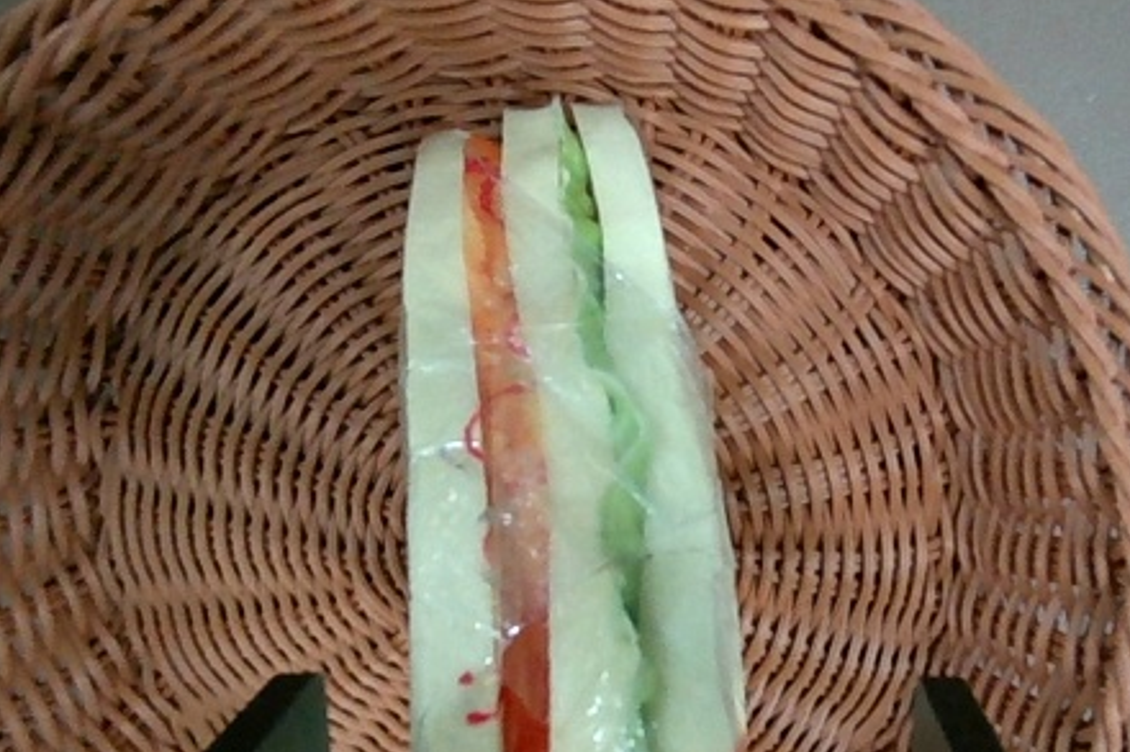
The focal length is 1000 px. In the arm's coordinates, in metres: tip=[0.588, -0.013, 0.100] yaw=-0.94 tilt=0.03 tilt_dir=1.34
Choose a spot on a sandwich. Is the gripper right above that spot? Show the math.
Sandwich: pixel (563, 512)
Going straight down, the gripper lands at: (629, 691)
Gap right in the picture ≈ -0.009 m
Gap up in the picture ≈ 0.032 m
Picture right, in the arm's axes = (cos(yaw), sin(yaw)) = (cos(-0.94), sin(-0.94)) = (0.590, -0.808)
Picture up, in the arm's axes = (-sin(yaw), cos(yaw)) = (0.808, 0.590)
Move = gap right * picture right + gap up * picture up = -0.009 * (0.590, -0.808) + 0.032 * (0.808, 0.590) = (0.021, 0.026) m
New position = tip + move = (0.588, -0.013) + (0.021, 0.026) = (0.609, 0.013) m
Distance to move = sqrt(0.021^2 + 0.026^2) = 0.033 m
Lined up (within 0.02 m)? 0.033 >= 0.02, so no
